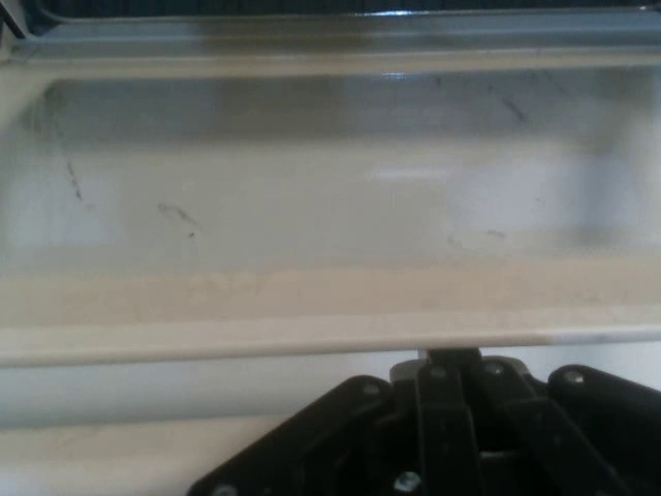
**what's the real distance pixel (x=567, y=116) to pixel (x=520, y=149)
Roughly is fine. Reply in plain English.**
The distance is about 4 centimeters.

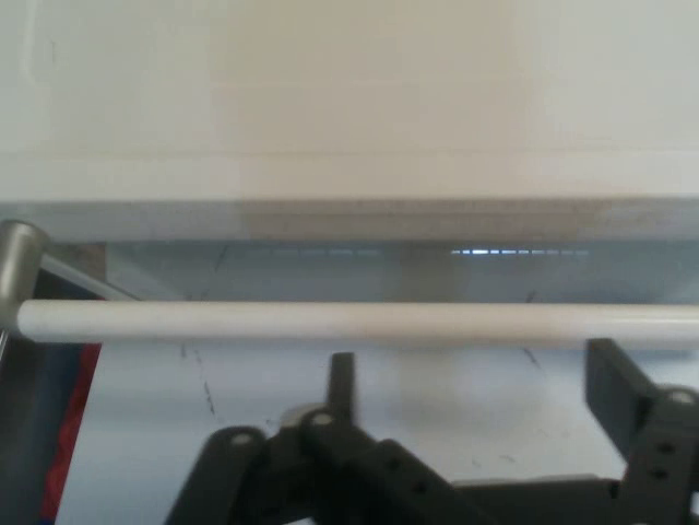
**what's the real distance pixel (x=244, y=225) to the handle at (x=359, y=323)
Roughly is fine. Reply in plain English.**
The distance is about 7 centimeters.

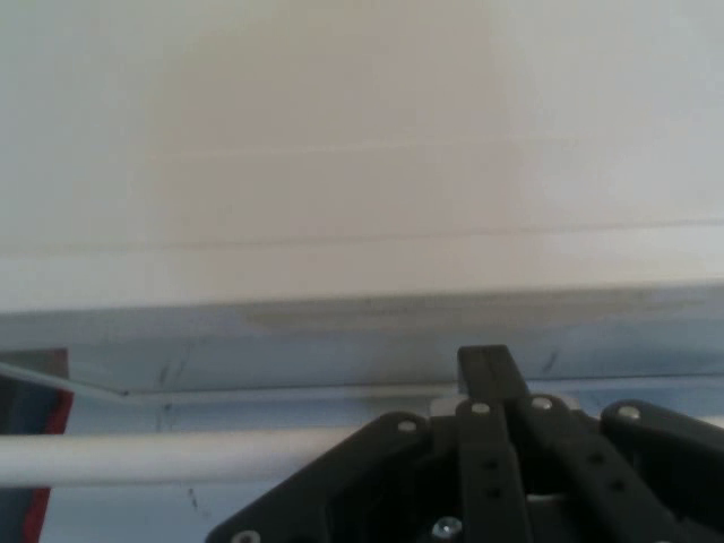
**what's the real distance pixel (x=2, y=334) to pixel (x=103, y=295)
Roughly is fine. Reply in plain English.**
The distance is about 5 centimeters.

